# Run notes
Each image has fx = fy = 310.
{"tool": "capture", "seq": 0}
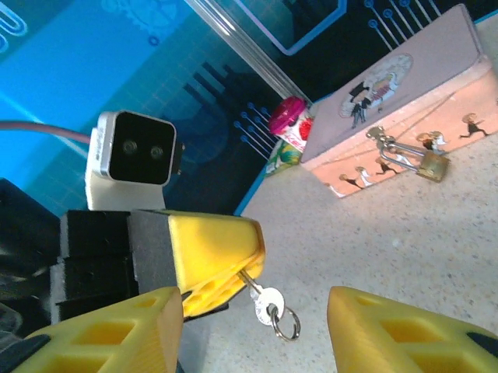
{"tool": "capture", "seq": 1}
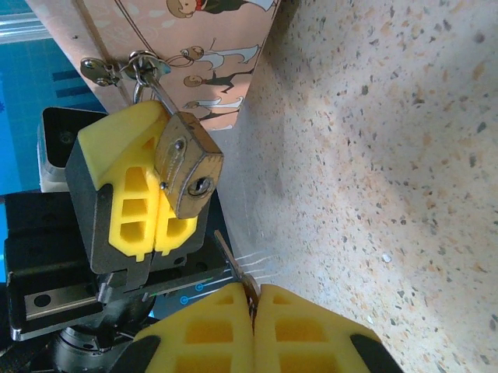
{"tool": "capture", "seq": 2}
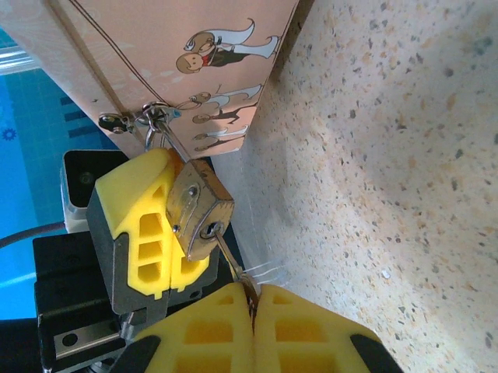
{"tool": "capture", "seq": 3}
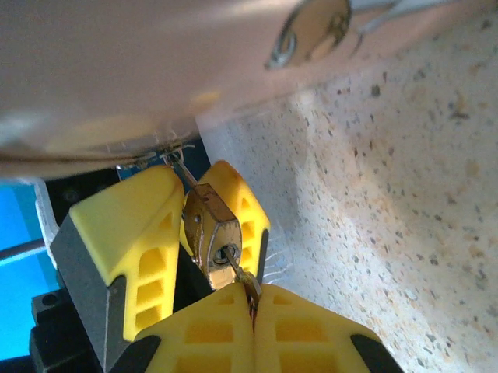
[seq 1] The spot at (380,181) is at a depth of 108 mm.
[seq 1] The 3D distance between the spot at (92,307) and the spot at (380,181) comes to 135 mm.
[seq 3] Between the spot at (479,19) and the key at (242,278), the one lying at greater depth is the key at (242,278).
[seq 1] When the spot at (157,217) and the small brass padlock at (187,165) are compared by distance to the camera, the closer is the small brass padlock at (187,165).
